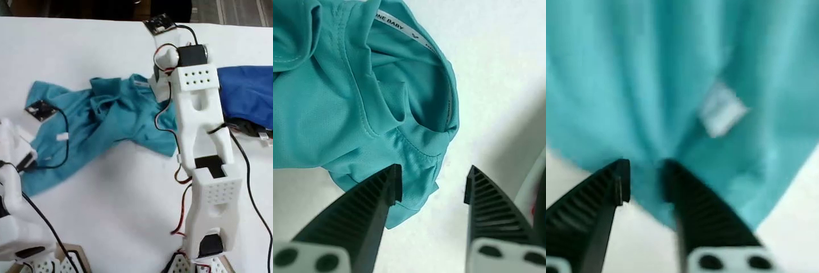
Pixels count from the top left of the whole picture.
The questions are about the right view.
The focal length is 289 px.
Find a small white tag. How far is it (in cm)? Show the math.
Position in the image: (720, 112)
Edges: (703, 125), (735, 93)
Apparent size = sqrt((735 - 703)^2 + (125 - 93)^2) = 45 px
Actual size ≈ 1.9 cm
Distance = focal length * actual size / apparent size = 289 * 1.9 / 45 = 12.2 cm
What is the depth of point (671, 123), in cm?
12.9
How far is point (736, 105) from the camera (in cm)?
12.5
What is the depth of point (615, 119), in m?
0.129
